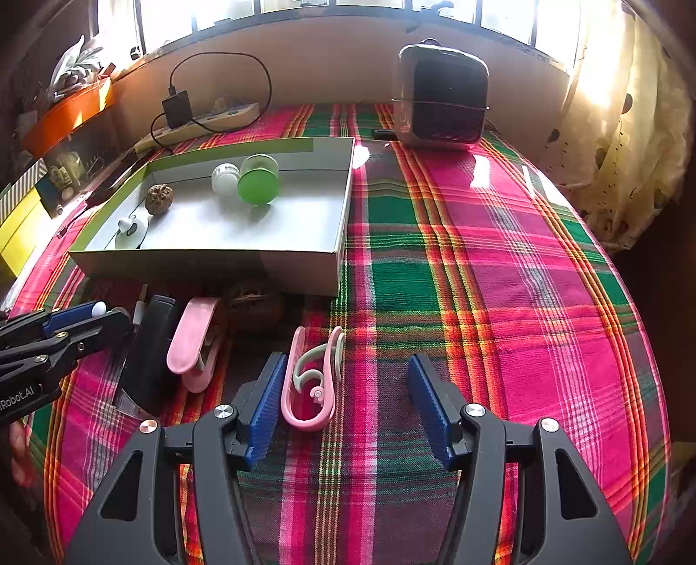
(1) Checking: how far is the pink clip located at (311, 385) from my camera right now? Reply in plain English.
Solution: The depth is 0.118 metres.
(2) i need the depth for the surface at (565, 249)
Reply in plain English.
Solution: Close to 0.178 metres.
(3) Between the surface at (429, 122) and the surface at (503, 138), which is at greater depth? Reply in plain English.
Solution: It's the surface at (503, 138).
(4) What distance separates the surface at (124, 210) from the camera? Reply in plain English.
Solution: The surface at (124, 210) sits about 0.199 metres away.
